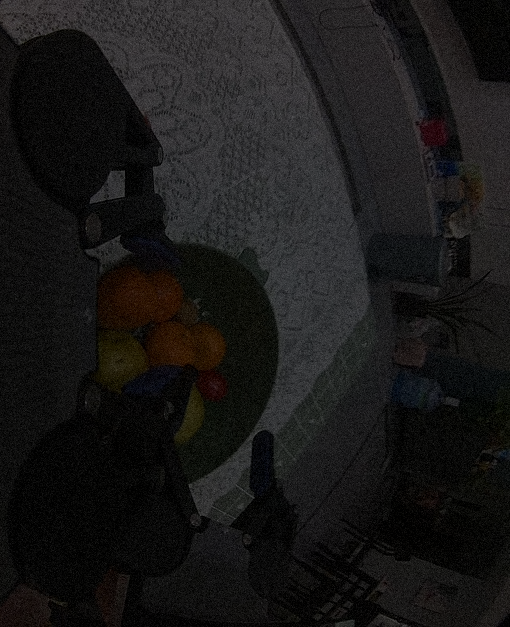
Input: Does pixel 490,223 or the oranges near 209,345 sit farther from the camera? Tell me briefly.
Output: Pixel 490,223 is further.
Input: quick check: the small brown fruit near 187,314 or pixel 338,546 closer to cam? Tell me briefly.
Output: The small brown fruit near 187,314 is closer to the camera.
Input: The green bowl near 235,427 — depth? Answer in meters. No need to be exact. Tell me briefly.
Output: Looks like 0.26 metres.
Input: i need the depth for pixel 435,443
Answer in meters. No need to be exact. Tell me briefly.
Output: Approximately 2.18 metres.
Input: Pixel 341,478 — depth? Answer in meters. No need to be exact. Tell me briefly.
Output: Maybe 1.80 metres.
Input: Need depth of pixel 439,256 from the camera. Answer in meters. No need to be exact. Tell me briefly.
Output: Maybe 1.11 metres.
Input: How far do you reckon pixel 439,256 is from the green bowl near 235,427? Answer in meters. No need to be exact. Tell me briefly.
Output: The distance is about 1.28 metres.
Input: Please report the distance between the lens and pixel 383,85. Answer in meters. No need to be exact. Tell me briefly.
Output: Pixel 383,85 sits about 0.90 metres away.
